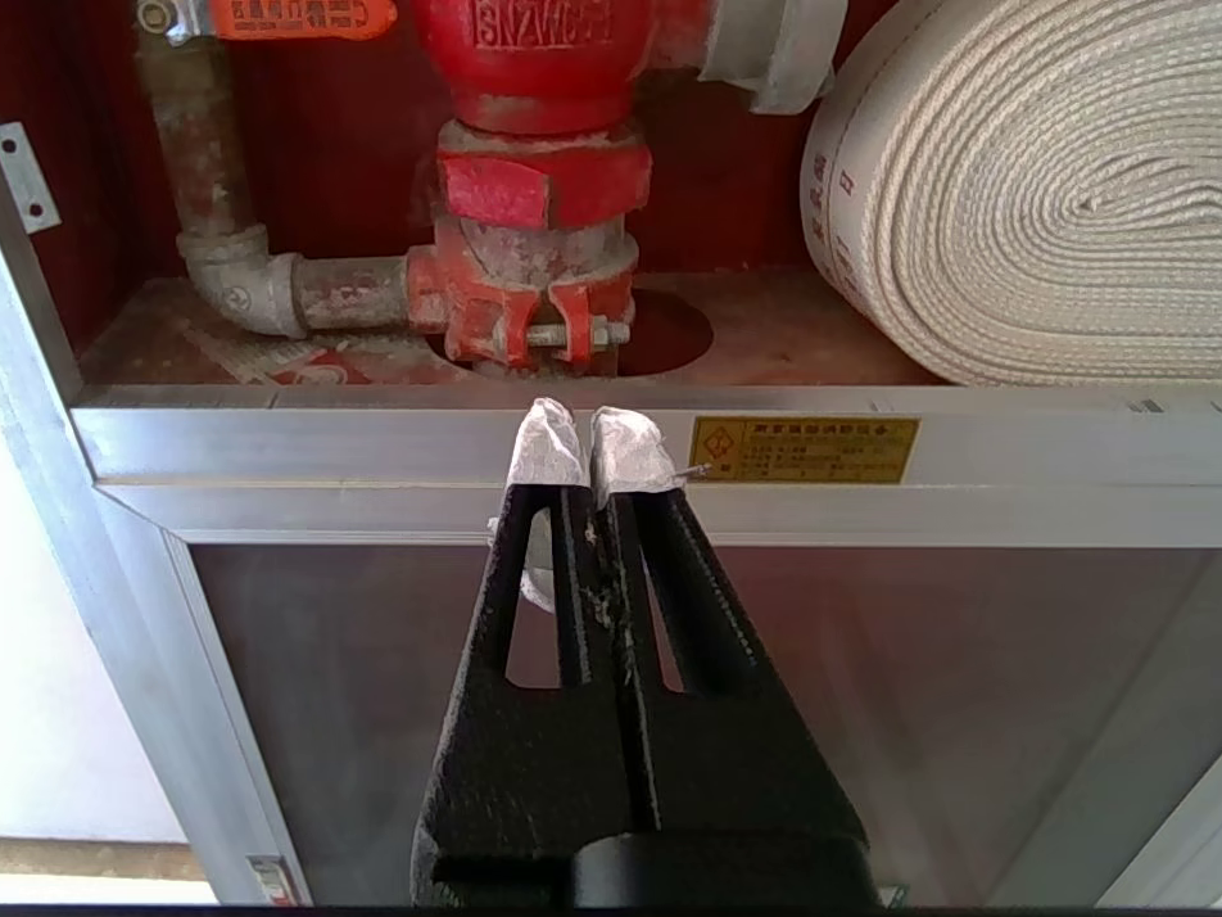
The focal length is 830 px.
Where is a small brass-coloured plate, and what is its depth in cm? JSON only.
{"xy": [811, 451], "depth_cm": 35.2}
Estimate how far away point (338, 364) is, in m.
0.415
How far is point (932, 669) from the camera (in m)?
0.435
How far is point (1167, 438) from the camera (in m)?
0.339
